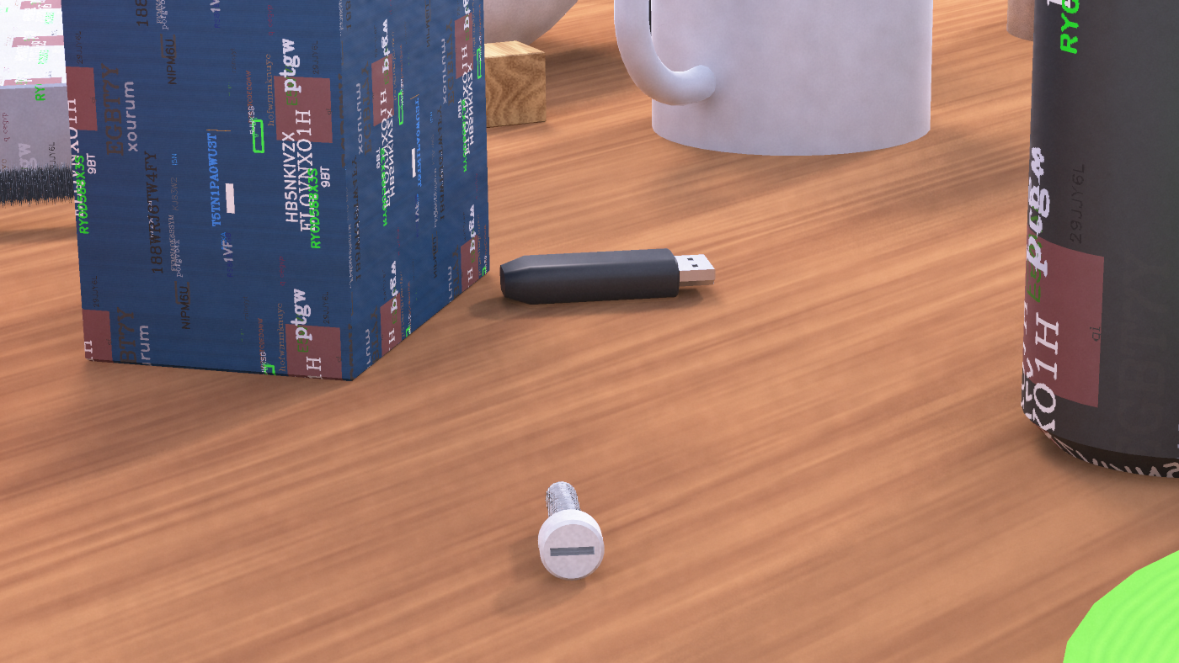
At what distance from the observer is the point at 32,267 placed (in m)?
0.691

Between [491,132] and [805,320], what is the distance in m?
0.227

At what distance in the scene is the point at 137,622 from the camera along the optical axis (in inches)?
18.29

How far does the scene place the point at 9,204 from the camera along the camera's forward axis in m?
0.757

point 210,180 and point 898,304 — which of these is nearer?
point 210,180

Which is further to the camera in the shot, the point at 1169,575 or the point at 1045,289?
the point at 1045,289

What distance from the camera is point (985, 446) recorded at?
1.796 feet

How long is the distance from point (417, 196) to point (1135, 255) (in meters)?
0.182

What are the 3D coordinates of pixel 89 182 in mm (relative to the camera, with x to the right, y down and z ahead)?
(-110, -33, 599)

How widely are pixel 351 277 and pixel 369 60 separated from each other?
47 millimetres

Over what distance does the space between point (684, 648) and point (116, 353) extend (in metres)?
0.205

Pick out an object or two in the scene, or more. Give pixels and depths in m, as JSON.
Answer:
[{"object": "plug", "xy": [602, 276], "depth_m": 0.650}, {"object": "bolt", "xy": [568, 536], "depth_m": 0.477}]

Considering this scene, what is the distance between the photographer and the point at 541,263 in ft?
2.137

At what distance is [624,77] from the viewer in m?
0.921

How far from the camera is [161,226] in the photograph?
0.597 m

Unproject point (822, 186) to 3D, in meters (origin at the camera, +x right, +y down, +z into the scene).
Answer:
(0.065, -0.041, 0.766)

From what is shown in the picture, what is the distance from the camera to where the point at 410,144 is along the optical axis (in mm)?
618

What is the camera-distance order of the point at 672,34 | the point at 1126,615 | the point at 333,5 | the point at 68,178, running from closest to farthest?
1. the point at 1126,615
2. the point at 333,5
3. the point at 68,178
4. the point at 672,34
